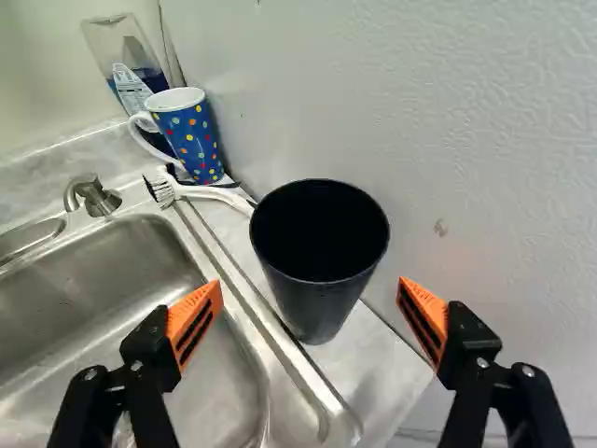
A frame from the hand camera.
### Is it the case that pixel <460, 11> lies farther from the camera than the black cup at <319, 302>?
No.

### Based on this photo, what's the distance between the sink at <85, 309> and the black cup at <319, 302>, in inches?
About 19.9 inches.

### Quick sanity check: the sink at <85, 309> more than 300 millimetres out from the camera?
Yes.

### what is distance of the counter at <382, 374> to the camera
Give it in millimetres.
About 233 millimetres.

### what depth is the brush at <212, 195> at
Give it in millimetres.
About 381 millimetres.

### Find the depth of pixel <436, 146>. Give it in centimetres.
About 12.2 centimetres.

